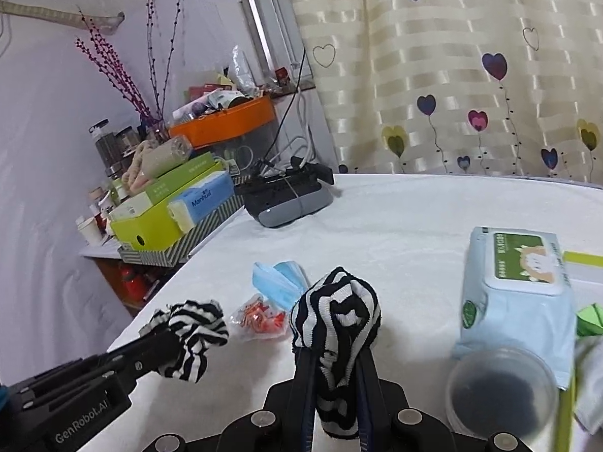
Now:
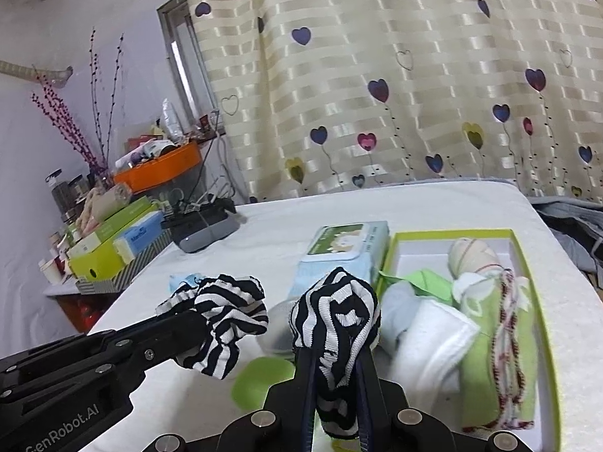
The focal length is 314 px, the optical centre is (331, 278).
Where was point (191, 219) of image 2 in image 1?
[275, 185]
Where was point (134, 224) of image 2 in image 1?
[195, 184]
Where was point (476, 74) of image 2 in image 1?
[600, 70]
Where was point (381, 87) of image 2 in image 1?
[498, 62]
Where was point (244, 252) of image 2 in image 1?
[346, 237]
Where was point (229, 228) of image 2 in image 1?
[321, 201]
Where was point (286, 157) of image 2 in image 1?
[385, 124]
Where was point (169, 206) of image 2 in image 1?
[235, 166]
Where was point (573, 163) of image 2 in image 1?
out of view
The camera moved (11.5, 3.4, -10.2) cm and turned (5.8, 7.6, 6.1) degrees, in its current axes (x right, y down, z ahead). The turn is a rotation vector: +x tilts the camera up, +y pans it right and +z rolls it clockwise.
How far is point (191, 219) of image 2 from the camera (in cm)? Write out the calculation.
Same point in image 1: (275, 185)
Lens distortion: too large to triangulate
Estimated depth ~ 58.4 cm
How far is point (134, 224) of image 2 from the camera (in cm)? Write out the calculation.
Same point in image 1: (195, 184)
Lens distortion: too large to triangulate
Estimated depth ~ 66.3 cm
